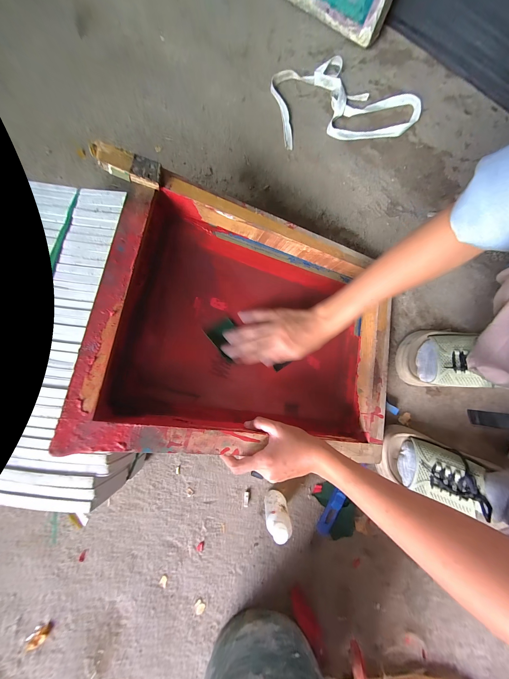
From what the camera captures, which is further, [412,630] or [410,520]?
[412,630]

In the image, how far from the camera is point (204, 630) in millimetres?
354

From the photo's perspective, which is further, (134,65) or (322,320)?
(134,65)

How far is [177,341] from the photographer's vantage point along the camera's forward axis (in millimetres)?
321

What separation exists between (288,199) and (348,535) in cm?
66.3

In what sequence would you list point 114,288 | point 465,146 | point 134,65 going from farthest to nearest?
point 134,65, point 465,146, point 114,288

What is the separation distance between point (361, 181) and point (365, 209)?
0.232 feet

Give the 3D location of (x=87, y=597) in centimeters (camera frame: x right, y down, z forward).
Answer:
(-26.6, 41.2, 35.8)

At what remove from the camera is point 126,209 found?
0.280 meters

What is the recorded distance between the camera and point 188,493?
1.275 ft

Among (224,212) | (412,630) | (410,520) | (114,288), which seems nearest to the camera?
(410,520)

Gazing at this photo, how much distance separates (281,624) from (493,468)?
0.420 m

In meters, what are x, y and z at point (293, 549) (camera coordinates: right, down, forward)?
(0.065, 0.350, 0.374)

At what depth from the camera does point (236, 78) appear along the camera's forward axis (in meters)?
0.569

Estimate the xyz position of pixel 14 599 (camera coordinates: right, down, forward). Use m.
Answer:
(-0.380, 0.411, 0.354)

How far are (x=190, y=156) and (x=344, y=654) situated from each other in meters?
0.981

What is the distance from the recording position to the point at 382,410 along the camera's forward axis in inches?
15.16

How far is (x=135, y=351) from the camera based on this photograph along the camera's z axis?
0.294 meters

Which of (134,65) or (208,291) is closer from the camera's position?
(208,291)

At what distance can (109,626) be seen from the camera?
1.157ft

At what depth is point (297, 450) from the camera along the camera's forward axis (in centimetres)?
28.5

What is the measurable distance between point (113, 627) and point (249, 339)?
0.502m

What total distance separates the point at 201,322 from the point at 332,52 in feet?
2.756
